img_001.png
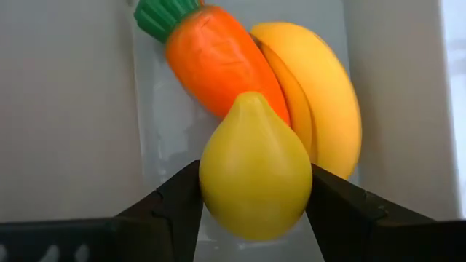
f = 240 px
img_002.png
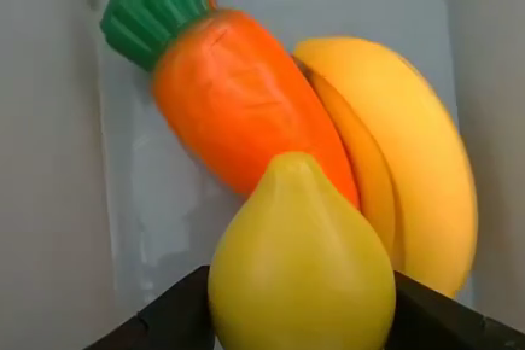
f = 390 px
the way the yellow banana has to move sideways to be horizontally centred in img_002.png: left.
